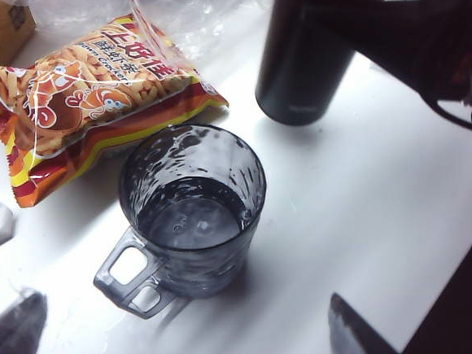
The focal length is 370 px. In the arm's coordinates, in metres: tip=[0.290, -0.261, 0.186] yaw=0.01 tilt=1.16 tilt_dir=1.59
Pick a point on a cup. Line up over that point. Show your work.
Cup: at (192, 181)
Where the gripper would land: below the picture
Gap right in the picture ≈ -0.012 m
Gap up in the picture ≈ 0.116 m
Picture right, in the arm's axes = (cos(yaw), sin(yaw)) = (cos(0.01), sin(0.01)) = (1.000, 0.010)
Picture up, in the arm's axes = (-sin(yaw), cos(yaw)) = (-0.010, 1.000)
Move = gap right * picture right + gap up * picture up = -0.012 * (1.000, 0.010) + 0.116 * (-0.010, 1.000) = (-0.013, 0.116) m
Target = tip + move = (0.290, -0.261) + (-0.013, 0.116) = (0.277, -0.145) m
Length of the move = sqrt((-0.013)^2 + 0.116^2) = 0.117 m
Lined up before the move (within 0.02 m)? 0.117 >= 0.02, so no
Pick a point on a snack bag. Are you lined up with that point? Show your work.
Snack bag: at (106, 91)
Where the gripper would land: below the picture
Gap right in the picture ≈ -0.076 m
Gap up in the picture ≈ 0.173 m
Picture right, in the arm's axes = (cos(yaw), sin(yaw)) = (cos(0.01), sin(0.01)) = (1.000, 0.010)
Picture up, in the arm's axes = (-sin(yaw), cos(yaw)) = (-0.010, 1.000)
Move = gap right * picture right + gap up * picture up = -0.076 * (1.000, 0.010) + 0.173 * (-0.010, 1.000) = (-0.078, 0.172) m
Target = tip + move = (0.290, -0.261) + (-0.078, 0.172) = (0.212, -0.089) m
Length of the move = sqrt((-0.078)^2 + 0.172^2) = 0.189 m
Lined up (within 0.02 m)? 0.189 >= 0.02, so no
